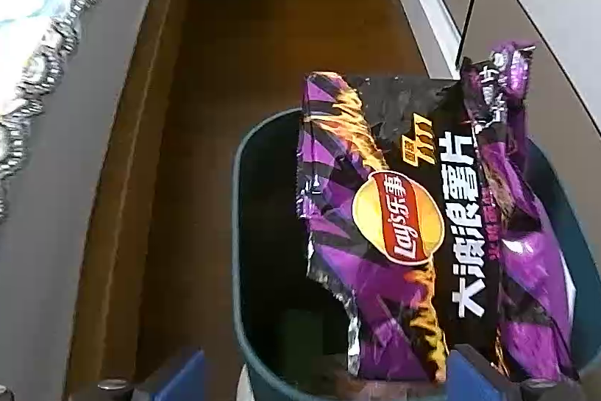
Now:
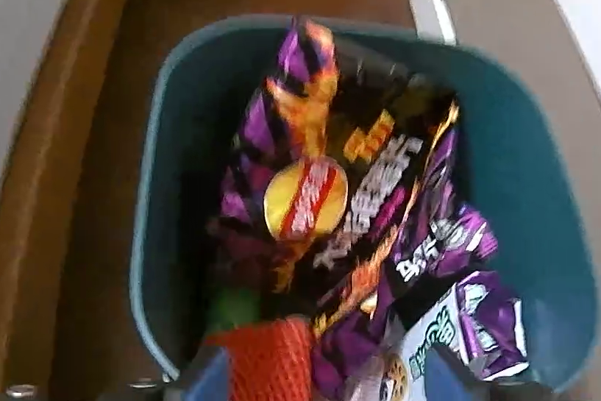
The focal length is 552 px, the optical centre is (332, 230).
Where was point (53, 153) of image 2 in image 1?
[124, 233]
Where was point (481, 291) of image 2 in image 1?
moved
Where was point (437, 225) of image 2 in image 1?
moved
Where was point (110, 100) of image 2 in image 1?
[161, 187]
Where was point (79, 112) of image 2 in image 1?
[141, 197]
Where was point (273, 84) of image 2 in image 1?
moved
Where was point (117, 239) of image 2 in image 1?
[179, 313]
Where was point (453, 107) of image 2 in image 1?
moved
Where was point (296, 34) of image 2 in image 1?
moved
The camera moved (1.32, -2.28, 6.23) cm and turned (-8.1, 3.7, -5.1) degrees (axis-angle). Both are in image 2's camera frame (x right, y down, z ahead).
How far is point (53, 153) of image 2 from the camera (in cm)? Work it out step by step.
In image 1: (124, 233)
Lens distortion: too large to triangulate
Estimated depth: about 47.5 cm
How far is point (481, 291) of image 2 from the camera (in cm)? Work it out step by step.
In image 1: it moved, so can't triangulate
Estimated depth: about 30.4 cm
